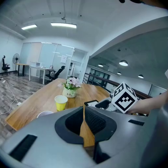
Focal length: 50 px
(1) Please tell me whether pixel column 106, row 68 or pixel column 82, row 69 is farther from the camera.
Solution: I'd go with pixel column 106, row 68.
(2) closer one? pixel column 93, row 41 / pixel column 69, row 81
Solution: Pixel column 69, row 81 is closer.
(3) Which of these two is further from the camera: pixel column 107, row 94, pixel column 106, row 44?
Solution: Farther: pixel column 106, row 44
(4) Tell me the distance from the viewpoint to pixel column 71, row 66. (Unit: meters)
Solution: 4.28 m or so.
